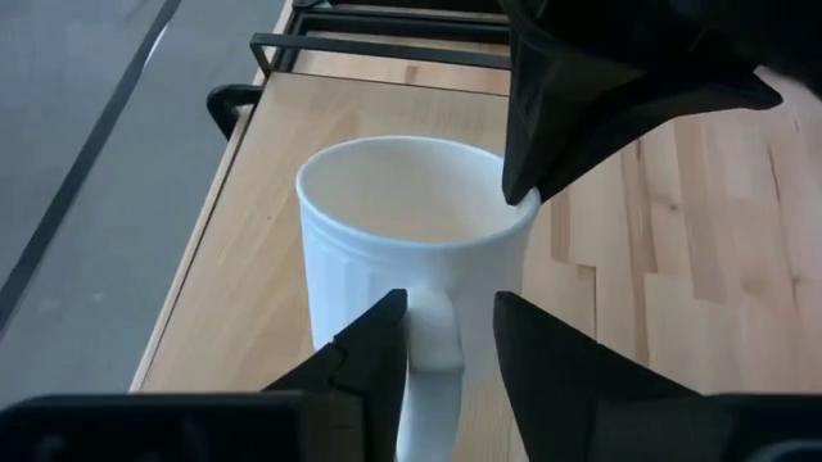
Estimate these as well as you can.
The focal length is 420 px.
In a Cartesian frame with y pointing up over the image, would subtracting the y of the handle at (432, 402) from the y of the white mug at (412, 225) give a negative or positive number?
Positive.

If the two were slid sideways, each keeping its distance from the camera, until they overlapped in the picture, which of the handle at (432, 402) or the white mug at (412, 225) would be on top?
The handle.

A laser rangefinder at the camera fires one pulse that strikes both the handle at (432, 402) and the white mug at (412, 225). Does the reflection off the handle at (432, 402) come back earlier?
Yes.

